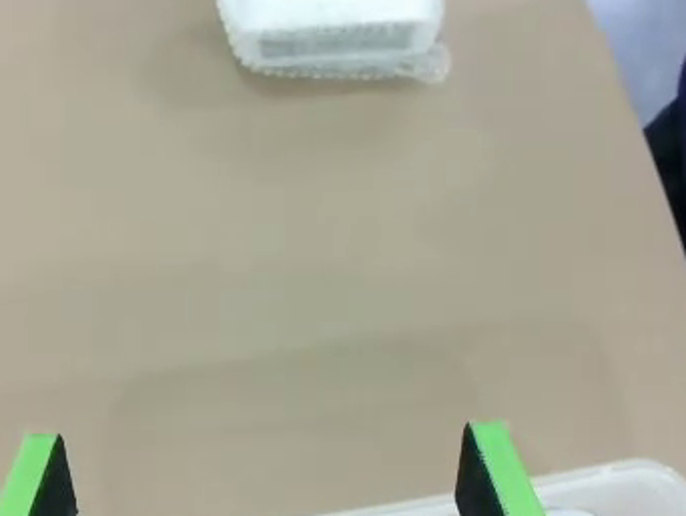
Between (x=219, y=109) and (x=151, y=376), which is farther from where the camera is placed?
(x=219, y=109)

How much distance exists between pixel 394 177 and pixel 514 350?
14.6 centimetres

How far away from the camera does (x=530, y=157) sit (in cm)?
52.6

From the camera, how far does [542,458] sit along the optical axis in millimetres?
450

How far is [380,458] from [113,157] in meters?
0.283

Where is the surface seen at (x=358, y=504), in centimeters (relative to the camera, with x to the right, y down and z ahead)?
(1.2, 15.2, 43.6)

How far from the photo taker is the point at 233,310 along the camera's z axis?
1.564 feet

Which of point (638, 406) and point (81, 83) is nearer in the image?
point (638, 406)

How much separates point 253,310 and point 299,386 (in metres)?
0.059

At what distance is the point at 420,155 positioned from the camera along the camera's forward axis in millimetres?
522

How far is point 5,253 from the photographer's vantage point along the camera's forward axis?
0.483 meters

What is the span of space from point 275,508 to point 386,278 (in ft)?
0.546

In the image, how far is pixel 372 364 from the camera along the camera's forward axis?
0.468m

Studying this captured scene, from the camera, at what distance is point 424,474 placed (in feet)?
1.458

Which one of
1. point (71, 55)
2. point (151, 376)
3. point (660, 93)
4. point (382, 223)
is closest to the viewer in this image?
point (151, 376)

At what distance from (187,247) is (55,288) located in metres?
0.097

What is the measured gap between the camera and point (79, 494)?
1.405 ft

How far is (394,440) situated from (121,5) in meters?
0.405

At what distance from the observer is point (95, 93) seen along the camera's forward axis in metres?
0.531

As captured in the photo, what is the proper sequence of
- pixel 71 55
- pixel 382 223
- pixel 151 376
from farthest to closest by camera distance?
1. pixel 71 55
2. pixel 382 223
3. pixel 151 376

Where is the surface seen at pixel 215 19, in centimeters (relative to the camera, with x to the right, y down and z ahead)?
(-9.9, -19.2, 55.9)

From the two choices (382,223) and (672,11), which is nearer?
(382,223)

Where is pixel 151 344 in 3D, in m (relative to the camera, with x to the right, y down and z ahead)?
(-0.125, 0.057, 0.466)
